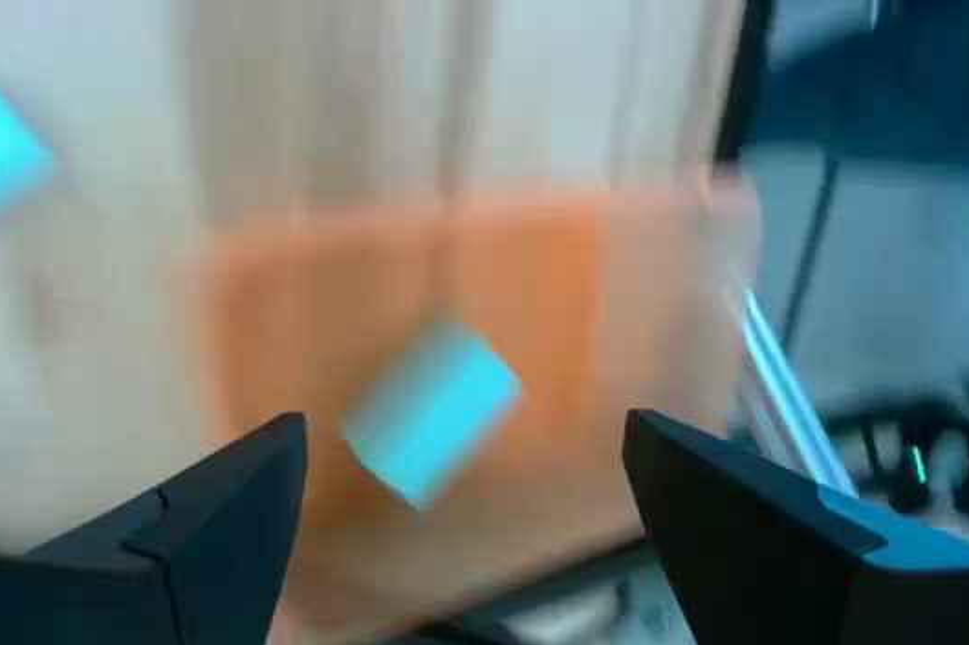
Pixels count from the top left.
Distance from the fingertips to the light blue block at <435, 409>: 4.1 in.
